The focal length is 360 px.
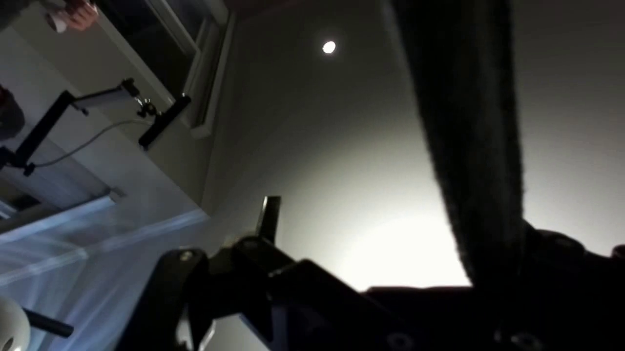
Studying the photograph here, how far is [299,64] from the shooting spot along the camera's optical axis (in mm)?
3170

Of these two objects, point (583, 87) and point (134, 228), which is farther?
point (134, 228)

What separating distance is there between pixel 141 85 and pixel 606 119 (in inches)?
99.63

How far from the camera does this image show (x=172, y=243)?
2330 mm

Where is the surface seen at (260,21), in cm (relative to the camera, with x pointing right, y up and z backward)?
(-61.8, 177.4, -410.0)

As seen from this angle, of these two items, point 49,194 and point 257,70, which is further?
point 257,70

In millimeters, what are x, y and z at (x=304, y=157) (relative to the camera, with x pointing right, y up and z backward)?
(-70, 127, -2377)

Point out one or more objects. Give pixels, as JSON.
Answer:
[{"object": "dark strap", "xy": [468, 146]}]

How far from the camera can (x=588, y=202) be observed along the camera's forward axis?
4.930ft

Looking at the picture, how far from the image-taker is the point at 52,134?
1.866 m

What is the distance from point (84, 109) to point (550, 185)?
1803 mm

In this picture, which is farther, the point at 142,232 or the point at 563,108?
the point at 142,232

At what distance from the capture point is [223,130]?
9.614 feet

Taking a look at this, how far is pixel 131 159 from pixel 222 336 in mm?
1094

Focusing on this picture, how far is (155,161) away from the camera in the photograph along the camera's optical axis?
2085mm

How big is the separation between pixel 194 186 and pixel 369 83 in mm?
1451

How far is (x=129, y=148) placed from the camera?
1.976 metres

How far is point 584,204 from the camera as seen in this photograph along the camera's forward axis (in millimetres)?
1505
